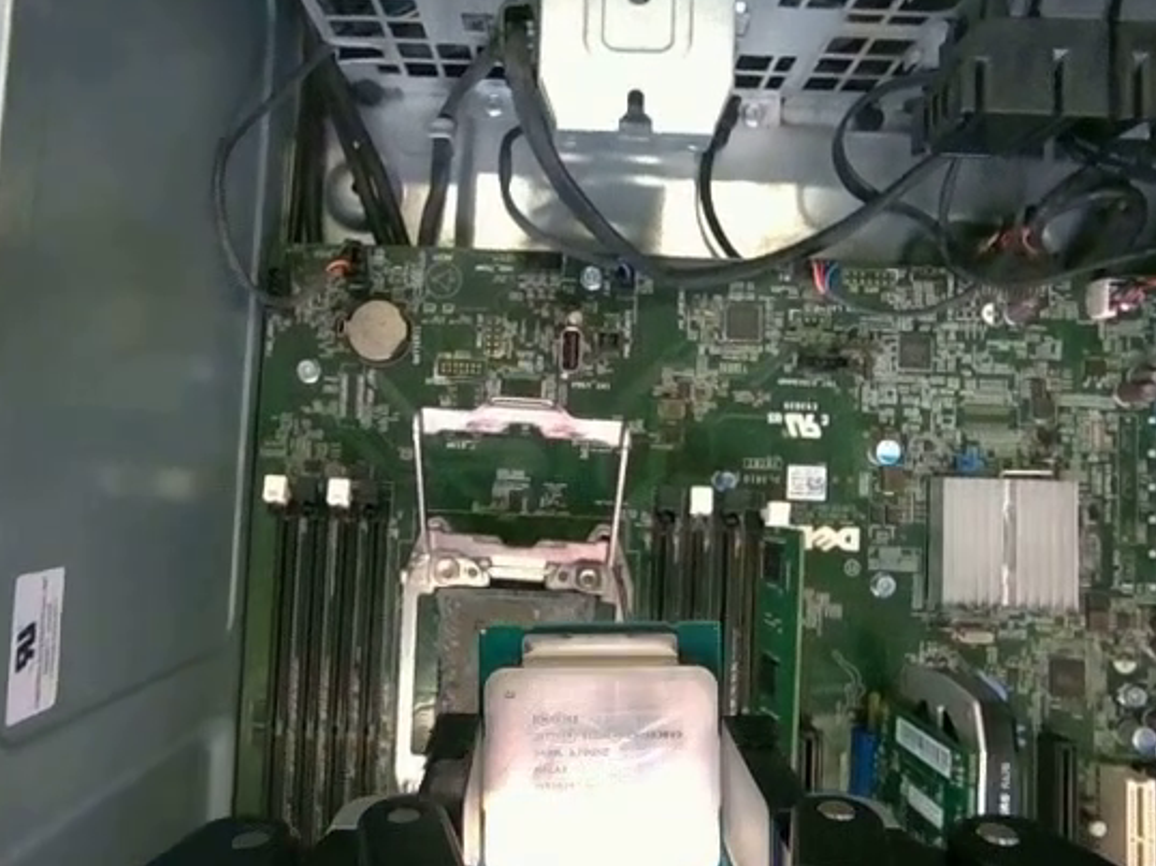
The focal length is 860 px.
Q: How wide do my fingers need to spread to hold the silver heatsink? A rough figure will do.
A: Around 47 mm across.
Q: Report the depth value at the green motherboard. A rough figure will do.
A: 284 mm or so.
